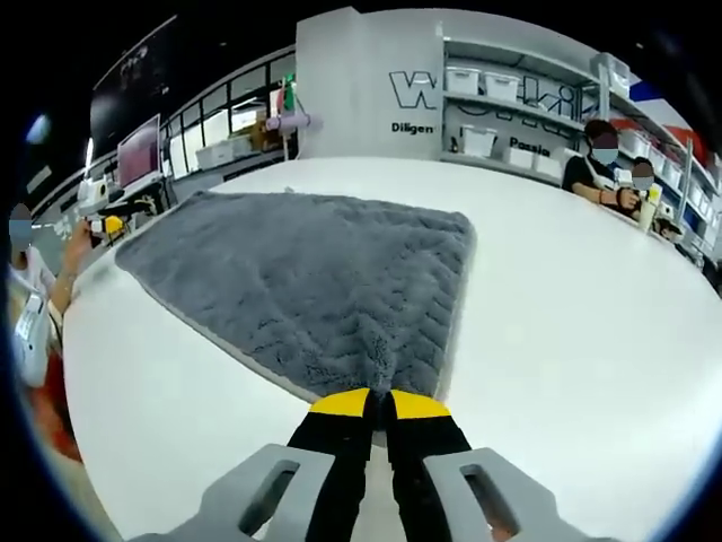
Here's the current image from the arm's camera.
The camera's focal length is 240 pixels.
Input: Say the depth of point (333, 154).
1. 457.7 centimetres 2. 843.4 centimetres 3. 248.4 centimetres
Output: 3
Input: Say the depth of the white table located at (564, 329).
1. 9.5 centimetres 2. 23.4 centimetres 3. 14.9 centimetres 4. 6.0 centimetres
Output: 3
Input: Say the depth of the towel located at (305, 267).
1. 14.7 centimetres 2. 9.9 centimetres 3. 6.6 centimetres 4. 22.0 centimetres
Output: 4
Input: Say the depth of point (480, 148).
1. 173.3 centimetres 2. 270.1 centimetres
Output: 1
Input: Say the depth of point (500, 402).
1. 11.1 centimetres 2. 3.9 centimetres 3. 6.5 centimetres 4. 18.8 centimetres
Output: 1
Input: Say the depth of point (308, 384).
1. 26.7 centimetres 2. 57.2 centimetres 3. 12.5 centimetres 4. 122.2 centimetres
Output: 3
